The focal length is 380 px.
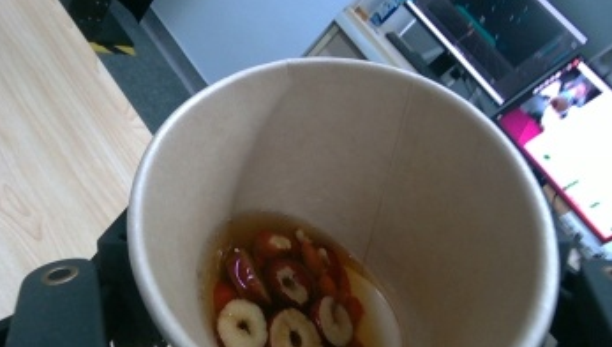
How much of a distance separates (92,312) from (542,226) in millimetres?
76

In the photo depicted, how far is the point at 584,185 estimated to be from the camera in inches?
56.90

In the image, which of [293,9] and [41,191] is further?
[293,9]

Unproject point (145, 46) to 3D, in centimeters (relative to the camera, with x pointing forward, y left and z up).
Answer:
(165.0, 71.4, 56.5)

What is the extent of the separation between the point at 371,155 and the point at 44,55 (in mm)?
490

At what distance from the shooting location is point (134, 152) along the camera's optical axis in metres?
0.448

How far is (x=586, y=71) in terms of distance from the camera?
4.543ft

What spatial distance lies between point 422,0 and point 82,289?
5.911ft

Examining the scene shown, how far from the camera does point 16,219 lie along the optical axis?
311mm

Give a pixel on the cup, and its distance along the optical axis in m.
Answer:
(401,152), 0.103 m

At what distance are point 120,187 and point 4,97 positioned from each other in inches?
5.77

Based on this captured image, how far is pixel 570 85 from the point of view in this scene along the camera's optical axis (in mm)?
1412

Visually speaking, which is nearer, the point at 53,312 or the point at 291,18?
the point at 53,312

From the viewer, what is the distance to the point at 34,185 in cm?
33.8

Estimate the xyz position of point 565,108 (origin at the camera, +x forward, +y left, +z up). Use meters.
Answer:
(1.431, -0.929, 0.236)

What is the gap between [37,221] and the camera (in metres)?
0.323

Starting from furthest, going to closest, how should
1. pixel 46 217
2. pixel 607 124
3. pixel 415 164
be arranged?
pixel 607 124 → pixel 46 217 → pixel 415 164

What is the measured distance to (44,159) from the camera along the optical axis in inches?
14.23
